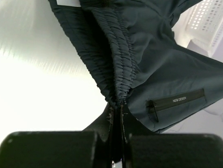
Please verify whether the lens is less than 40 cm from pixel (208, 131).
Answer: No
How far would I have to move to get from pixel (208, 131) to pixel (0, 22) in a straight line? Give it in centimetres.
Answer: 80.0
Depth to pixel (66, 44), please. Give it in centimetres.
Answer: 22.0
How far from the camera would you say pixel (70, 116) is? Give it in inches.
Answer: 11.8
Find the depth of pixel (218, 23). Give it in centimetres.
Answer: 48.2
